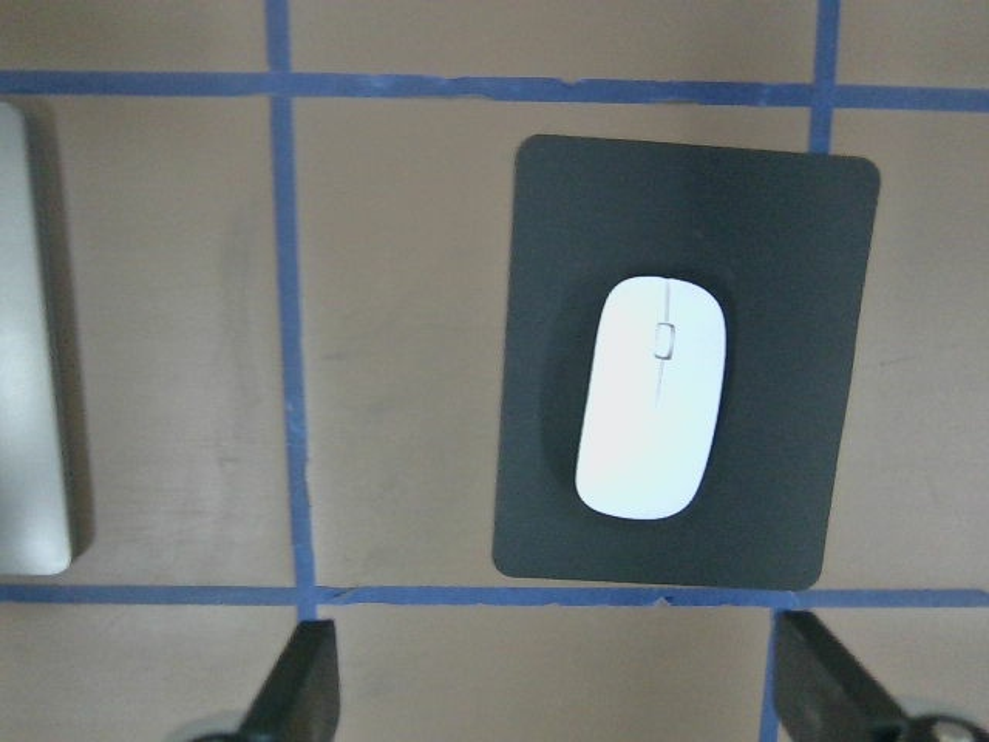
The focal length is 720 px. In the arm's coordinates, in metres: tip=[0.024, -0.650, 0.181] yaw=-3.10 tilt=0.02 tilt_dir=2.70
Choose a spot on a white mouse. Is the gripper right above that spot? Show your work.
White mouse: pixel (657, 371)
Spot straight below the gripper: (516, 445)
Gap right in the image ~ 0.063 m
Gap up in the image ~ 0.036 m
Image right, in the arm's axes = (cos(yaw), sin(yaw)) = (cos(-3.10), sin(-3.10)) = (-0.999, -0.042)
Image up, in the arm's axes = (-sin(yaw), cos(yaw)) = (0.042, -0.999)
Move = gap right * image right + gap up * image up = 0.063 * (-0.999, -0.042) + 0.036 * (0.042, -0.999) = (-0.061, -0.039) m
New position = tip + move = (0.024, -0.650) + (-0.061, -0.039) = (-0.037, -0.689) m
Distance to move = sqrt((-0.061)**2 + (-0.039)**2) = 0.072 m
Lined up (within 0.02 m)? 0.072 >= 0.02, so no
